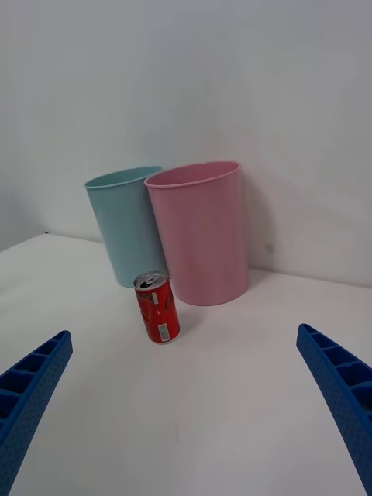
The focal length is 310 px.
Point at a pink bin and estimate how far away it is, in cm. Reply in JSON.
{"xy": [201, 221], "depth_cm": 47.4}
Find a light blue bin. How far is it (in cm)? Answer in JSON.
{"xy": [123, 209], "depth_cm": 56.5}
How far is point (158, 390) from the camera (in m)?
0.392
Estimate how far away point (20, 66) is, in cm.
80.5
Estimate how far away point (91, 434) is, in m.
0.352
